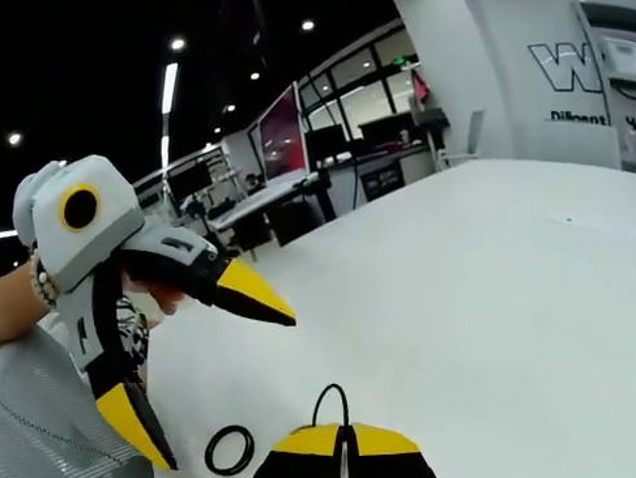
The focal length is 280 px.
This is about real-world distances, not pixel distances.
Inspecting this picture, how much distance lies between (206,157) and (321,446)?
16.306 ft

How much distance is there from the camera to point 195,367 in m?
0.278

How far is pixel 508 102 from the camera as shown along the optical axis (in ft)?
4.675

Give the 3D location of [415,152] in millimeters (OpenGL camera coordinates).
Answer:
(785, 746, -2126)

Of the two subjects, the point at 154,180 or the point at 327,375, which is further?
the point at 154,180

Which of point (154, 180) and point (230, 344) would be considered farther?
point (154, 180)

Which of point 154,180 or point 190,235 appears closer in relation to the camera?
point 190,235

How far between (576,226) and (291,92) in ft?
2.113

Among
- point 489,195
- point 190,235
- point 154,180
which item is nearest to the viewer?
point 190,235

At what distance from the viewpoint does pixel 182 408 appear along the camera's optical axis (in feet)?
0.718

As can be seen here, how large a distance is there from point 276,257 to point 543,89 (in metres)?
1.964

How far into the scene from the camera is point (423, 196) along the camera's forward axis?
0.589 metres

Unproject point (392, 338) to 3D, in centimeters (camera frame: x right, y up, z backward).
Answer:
(6.3, -8.5, -22.0)

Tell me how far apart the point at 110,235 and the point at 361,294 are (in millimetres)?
253

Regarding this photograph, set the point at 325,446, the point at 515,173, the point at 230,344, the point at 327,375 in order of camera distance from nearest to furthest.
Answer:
1. the point at 325,446
2. the point at 327,375
3. the point at 230,344
4. the point at 515,173

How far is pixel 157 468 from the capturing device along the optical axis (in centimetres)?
15.0

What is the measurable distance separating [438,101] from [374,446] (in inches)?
99.17

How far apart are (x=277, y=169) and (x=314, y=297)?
537 mm

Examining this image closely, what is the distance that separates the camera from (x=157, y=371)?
11.72 inches

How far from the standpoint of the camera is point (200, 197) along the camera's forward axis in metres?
3.515

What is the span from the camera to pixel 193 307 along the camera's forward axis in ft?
1.490

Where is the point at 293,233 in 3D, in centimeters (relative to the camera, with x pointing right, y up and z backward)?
(-19.7, 4.8, -220.2)

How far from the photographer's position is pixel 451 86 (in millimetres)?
1821
